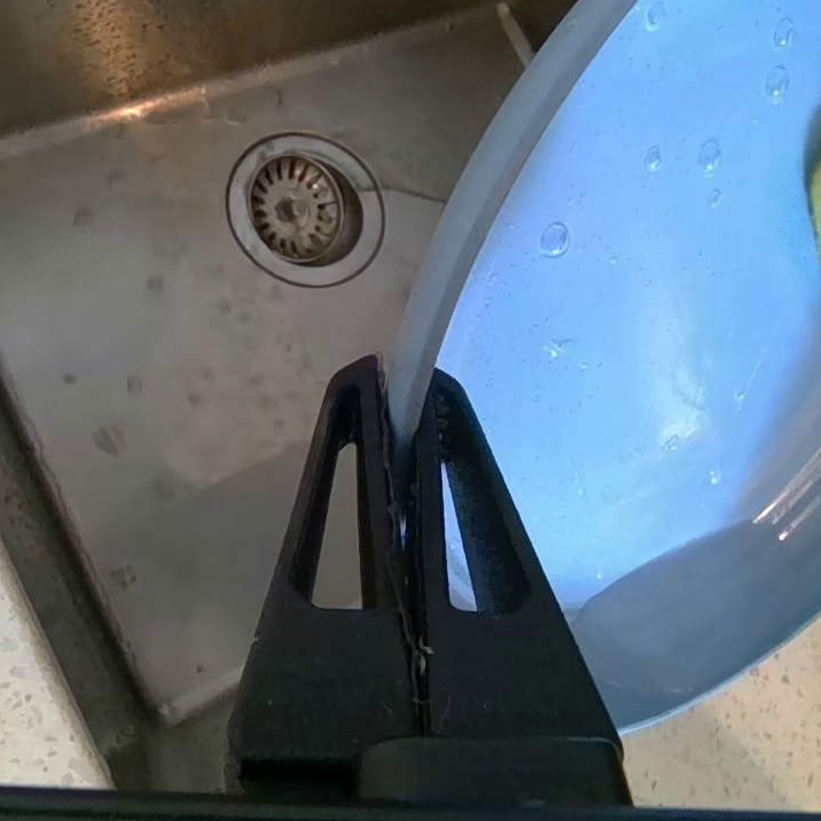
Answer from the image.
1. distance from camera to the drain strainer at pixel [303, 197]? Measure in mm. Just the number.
547
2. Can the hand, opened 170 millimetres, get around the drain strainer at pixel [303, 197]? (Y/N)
Y.
